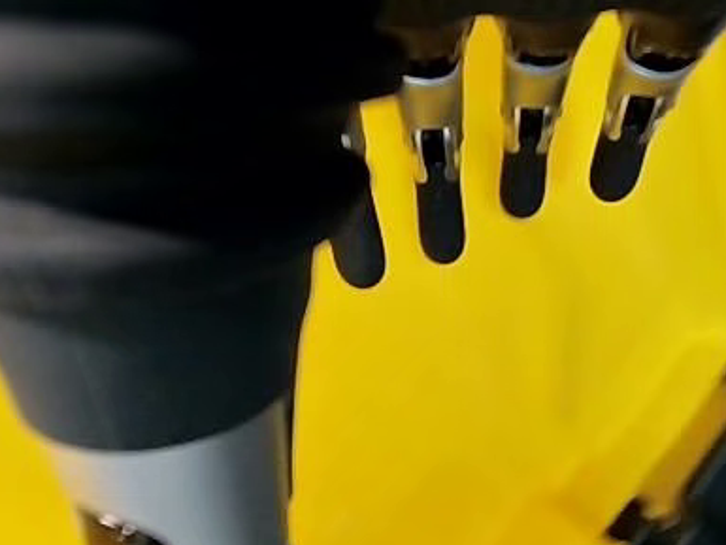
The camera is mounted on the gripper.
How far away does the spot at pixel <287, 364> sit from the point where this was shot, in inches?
About 2.9 in
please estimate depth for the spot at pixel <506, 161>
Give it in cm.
About 16.5 cm
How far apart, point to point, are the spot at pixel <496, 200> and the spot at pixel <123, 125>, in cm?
About 16.1 cm
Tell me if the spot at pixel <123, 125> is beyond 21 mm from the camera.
Yes
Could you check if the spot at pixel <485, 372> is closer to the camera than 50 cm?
Yes
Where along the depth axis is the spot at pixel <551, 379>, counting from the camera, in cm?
About 22.5 cm
